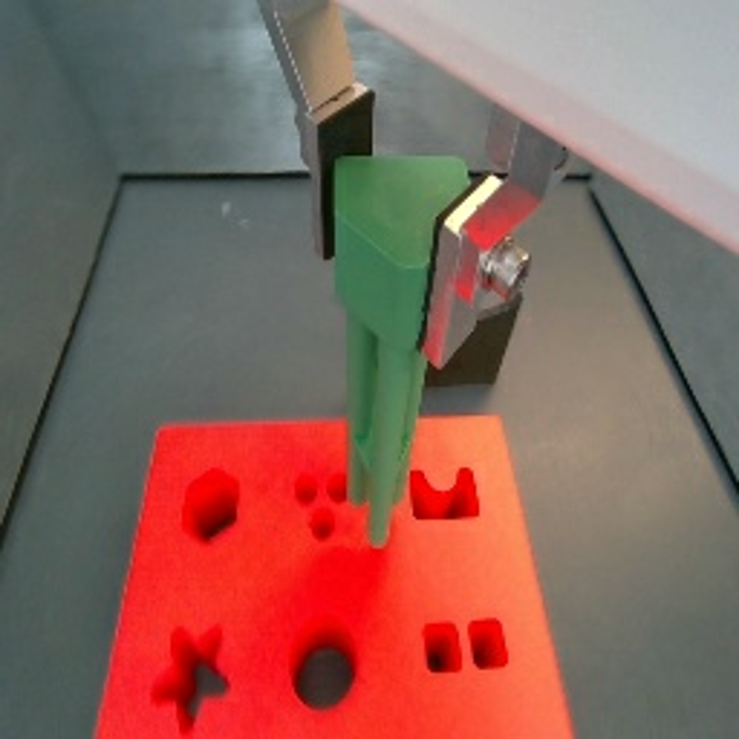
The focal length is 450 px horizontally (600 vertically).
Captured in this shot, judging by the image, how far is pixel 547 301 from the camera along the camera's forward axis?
1.438ft

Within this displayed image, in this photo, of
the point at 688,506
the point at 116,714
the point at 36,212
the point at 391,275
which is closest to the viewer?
the point at 391,275

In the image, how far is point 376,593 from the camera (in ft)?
0.815

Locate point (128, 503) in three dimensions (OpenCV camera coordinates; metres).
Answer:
(-0.165, 0.070, 0.319)

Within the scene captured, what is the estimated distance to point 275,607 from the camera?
24.2 cm

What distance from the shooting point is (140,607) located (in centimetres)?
23.9

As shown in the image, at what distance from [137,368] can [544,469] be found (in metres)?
0.335

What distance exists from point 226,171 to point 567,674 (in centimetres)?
47.4

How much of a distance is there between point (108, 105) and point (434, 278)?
472mm

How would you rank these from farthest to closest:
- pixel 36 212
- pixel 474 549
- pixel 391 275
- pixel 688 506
pixel 36 212 > pixel 688 506 > pixel 474 549 > pixel 391 275

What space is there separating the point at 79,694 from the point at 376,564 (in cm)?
18.3

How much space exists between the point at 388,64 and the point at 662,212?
0.975 feet

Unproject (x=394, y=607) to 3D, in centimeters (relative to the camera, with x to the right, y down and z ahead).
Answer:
(1.8, 9.6, 24.5)

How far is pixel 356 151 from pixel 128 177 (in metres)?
0.458

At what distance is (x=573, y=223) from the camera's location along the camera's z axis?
500 mm

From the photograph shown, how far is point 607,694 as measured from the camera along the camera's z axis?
0.900 feet

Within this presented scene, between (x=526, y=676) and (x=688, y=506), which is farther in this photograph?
(x=688, y=506)

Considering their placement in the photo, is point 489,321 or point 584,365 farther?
point 584,365

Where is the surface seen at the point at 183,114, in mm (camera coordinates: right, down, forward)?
(-187, -205, 473)

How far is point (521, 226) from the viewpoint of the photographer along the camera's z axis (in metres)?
0.493

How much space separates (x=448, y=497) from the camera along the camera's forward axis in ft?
0.954

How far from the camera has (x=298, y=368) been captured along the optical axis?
38.4cm

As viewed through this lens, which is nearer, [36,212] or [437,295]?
[437,295]
